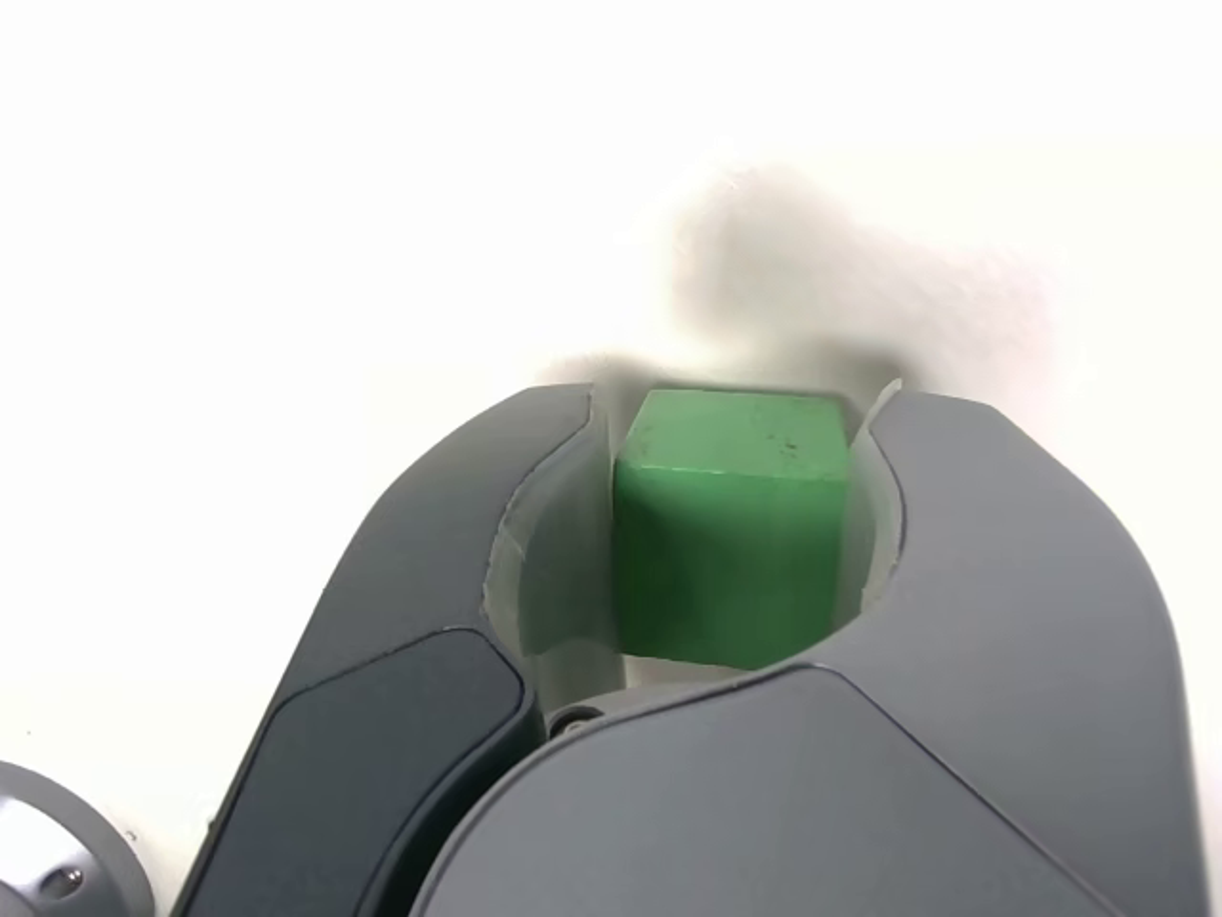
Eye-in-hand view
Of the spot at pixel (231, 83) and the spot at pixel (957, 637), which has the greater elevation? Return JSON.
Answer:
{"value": "spot at pixel (957, 637)"}
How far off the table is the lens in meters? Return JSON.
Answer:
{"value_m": 0.167}
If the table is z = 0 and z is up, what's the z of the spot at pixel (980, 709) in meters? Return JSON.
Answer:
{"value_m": 0.115}
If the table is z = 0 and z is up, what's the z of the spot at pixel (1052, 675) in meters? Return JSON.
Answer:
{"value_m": 0.110}
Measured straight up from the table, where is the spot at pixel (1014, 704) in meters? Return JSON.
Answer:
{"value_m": 0.114}
